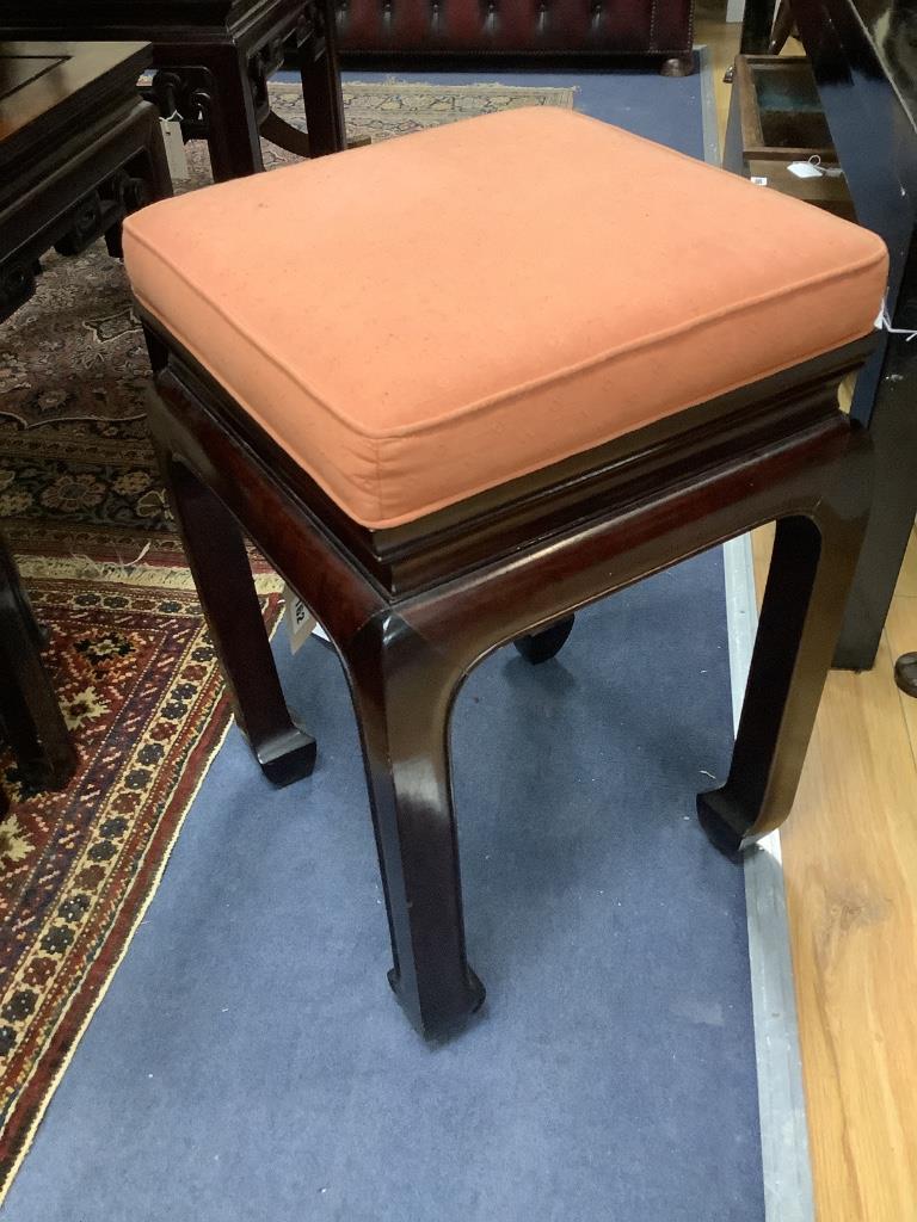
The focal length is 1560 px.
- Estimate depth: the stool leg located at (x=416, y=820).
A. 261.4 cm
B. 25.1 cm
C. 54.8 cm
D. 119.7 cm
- D
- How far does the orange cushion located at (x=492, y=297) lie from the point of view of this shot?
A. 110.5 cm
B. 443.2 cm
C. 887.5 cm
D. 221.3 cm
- A
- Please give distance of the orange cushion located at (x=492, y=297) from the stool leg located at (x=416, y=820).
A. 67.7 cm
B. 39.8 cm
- B
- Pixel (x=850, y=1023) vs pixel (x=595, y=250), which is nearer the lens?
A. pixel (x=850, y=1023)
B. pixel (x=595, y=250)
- B
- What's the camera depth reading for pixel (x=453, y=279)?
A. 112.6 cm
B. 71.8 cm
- A
